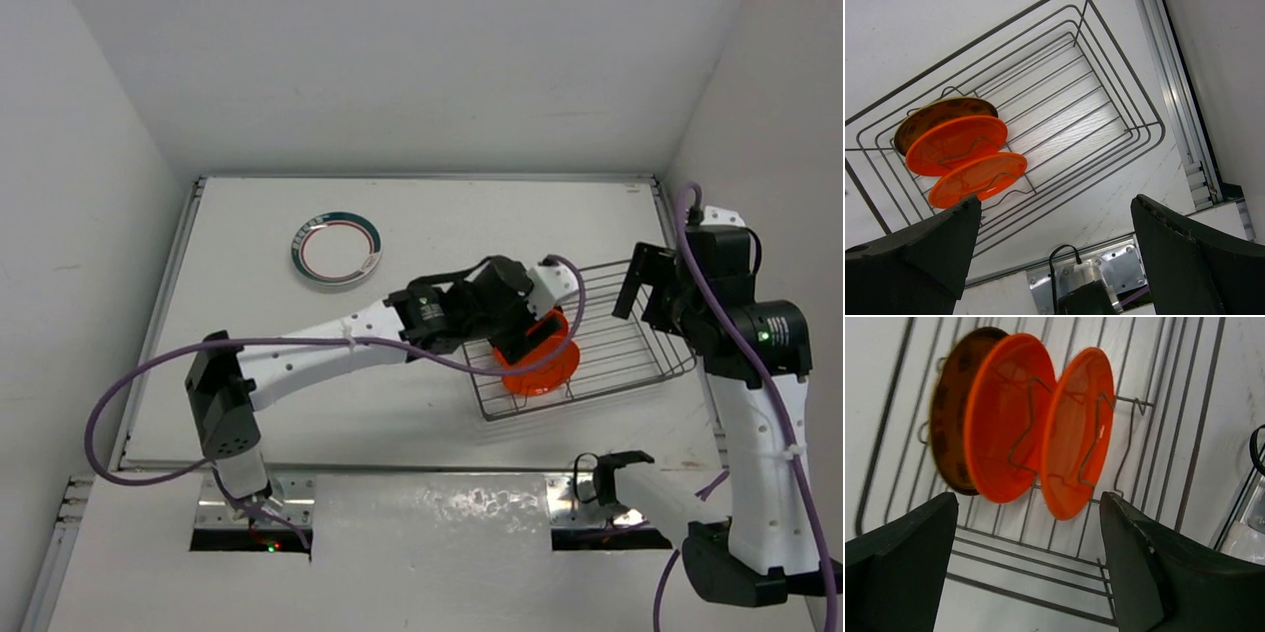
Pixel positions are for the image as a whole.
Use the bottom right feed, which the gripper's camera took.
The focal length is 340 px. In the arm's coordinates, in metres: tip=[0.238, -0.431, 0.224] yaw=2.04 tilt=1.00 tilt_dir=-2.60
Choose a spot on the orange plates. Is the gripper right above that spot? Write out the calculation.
Orange plates: at (1007, 427)
Going straight down, the gripper lands at: (1047, 500)
Gap right in the picture ≈ -0.035 m
Gap up in the picture ≈ 0.061 m
Picture right, in the arm's axes = (cos(yaw), sin(yaw)) = (cos(2.04), sin(2.04)) = (-0.452, 0.892)
Picture up, in the arm's axes = (-sin(yaw), cos(yaw)) = (-0.892, -0.452)
Move = gap right × picture right + gap up × picture up = -0.035 × (-0.452, 0.892) + 0.061 × (-0.892, -0.452) = (-0.039, -0.059) m
New position = tip + move = (0.238, -0.431) + (-0.039, -0.059) = (0.199, -0.490) m
Distance to move = √((-0.039)² + (-0.059)²) = 0.071 m
Lined up (within 0.02 m)? 0.071 ≥ 0.02, so no
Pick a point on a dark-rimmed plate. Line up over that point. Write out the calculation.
Dark-rimmed plate: at (944, 423)
Going straight down, the gripper lands at: (1047, 500)
Gap right in the picture ≈ -0.082 m
Gap up in the picture ≈ 0.061 m
Picture right, in the arm's axes = (cos(yaw), sin(yaw)) = (cos(2.04), sin(2.04)) = (-0.452, 0.892)
Picture up, in the arm's axes = (-sin(yaw), cos(yaw)) = (-0.892, -0.452)
Move = gap right × picture right + gap up × picture up = -0.082 × (-0.452, 0.892) + 0.061 × (-0.892, -0.452) = (-0.017, -0.101) m
New position = tip + move = (0.238, -0.431) + (-0.017, -0.101) = (0.221, -0.532) m
Distance to move = √((-0.017)² + (-0.101)²) = 0.102 m
Lined up before the move (within 0.02 m)? 0.102 ≥ 0.02, so no
